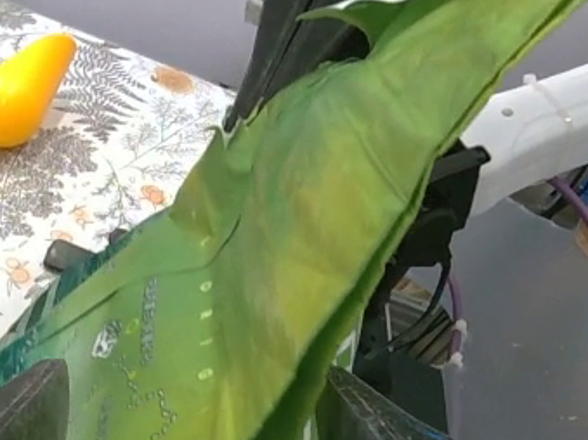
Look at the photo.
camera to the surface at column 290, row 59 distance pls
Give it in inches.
The depth is 8.9 in.

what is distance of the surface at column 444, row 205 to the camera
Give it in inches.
It's about 17.3 in away.

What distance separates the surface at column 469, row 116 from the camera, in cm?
12.1 cm or so.

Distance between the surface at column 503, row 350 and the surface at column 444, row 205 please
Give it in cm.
It's about 19.2 cm.

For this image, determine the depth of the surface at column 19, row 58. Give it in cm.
Maybe 47.2 cm.

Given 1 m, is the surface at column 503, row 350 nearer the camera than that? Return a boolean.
True

